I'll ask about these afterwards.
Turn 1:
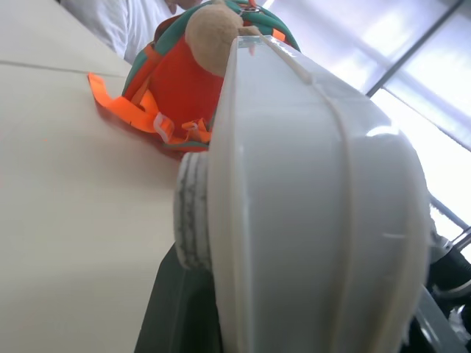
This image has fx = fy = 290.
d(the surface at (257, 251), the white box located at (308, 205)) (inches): 0.5
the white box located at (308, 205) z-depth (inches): 2.1
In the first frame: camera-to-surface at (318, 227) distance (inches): 2.1
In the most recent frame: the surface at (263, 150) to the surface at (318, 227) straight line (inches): 0.7
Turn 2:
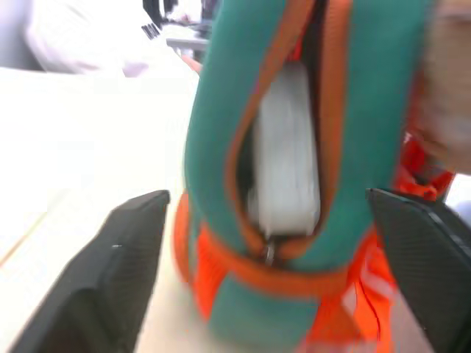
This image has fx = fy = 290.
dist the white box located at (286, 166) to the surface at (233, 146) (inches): 0.7
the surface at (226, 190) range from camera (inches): 3.9
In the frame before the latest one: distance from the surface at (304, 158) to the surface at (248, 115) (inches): 0.6
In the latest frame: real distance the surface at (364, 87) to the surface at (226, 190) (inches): 2.1
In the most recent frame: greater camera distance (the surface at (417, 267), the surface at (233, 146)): surface at (233, 146)
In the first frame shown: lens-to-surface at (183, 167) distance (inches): 2.4
